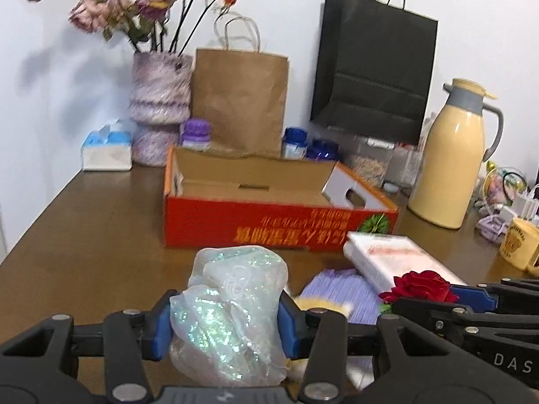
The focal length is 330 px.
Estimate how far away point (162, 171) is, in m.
0.645
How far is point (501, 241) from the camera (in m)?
0.544
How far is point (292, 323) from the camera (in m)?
0.107
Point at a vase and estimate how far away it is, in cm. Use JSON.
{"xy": [161, 76], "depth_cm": 58.0}
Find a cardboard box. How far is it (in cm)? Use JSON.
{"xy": [224, 217], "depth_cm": 38.7}
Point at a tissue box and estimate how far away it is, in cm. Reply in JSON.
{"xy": [105, 150], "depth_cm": 60.1}
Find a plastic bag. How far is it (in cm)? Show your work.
Position in the image: (224, 316)
Endpoints: (170, 316), (276, 316)
Size in pixels = 276 − 170 = 106 px
True size ≈ 4.0 cm
Depth = focal length × true size / size in pixels = 330 × 4.0 / 106 = 12.5 cm
